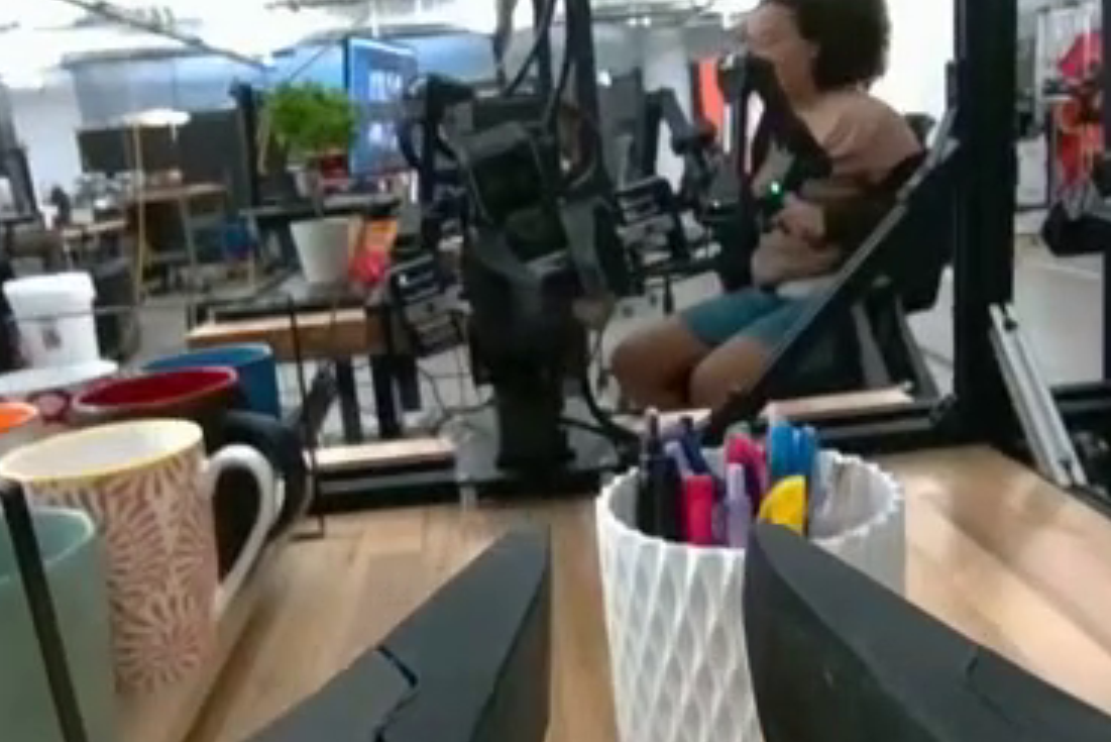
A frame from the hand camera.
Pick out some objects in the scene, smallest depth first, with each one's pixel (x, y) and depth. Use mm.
- colorful marker pen: [697, 489]; 346 mm
- colorful marker pen: [667, 519]; 376 mm
- red mug: [201, 395]; 512 mm
- blue mug: [255, 364]; 627 mm
- white plastic container: [322, 246]; 2303 mm
- green potted plant: [313, 122]; 2714 mm

